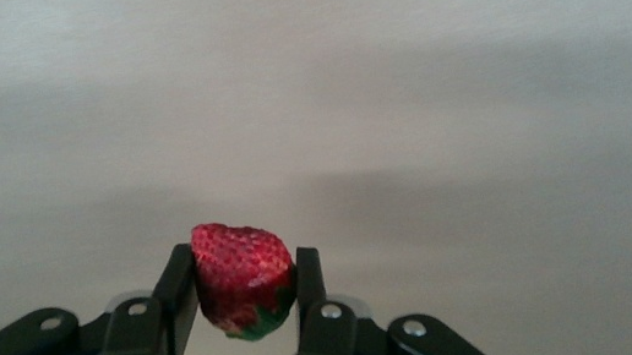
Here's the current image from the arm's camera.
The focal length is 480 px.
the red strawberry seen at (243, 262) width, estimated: 0.03 meters
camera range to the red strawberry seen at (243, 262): 0.14 meters
